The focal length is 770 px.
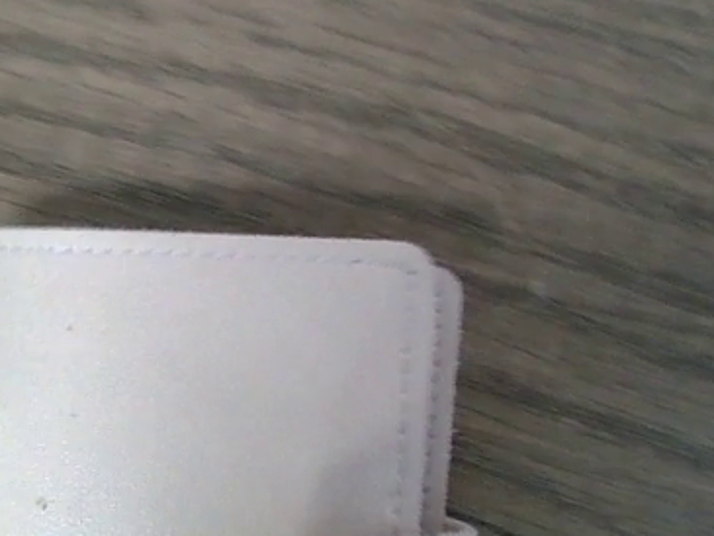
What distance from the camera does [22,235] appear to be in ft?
0.372

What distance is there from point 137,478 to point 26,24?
82 mm

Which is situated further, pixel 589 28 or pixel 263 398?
pixel 589 28

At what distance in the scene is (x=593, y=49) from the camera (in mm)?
135

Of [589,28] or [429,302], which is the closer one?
[429,302]

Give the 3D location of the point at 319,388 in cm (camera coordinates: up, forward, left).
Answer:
(-1.8, 11.0, 0.5)

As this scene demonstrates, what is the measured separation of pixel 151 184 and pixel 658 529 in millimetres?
103

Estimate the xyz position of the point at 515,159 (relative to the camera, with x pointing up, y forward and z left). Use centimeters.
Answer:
(1.8, 13.3, -2.6)

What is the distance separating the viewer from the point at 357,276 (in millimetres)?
113

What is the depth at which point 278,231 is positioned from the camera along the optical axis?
13.1 cm

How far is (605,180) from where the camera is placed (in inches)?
5.25

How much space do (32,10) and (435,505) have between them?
10.9cm

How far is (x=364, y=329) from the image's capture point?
0.112m

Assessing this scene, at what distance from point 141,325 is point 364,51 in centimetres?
6.1

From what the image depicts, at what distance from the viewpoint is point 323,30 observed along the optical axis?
134 millimetres

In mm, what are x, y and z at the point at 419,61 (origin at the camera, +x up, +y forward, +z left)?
(34, 134, -10)

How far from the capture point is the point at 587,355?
0.131 meters

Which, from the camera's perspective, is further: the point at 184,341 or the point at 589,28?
the point at 589,28

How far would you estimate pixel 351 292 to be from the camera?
0.113 m

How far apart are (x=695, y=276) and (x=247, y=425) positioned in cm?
7.8

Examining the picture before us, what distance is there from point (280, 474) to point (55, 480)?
3.4cm
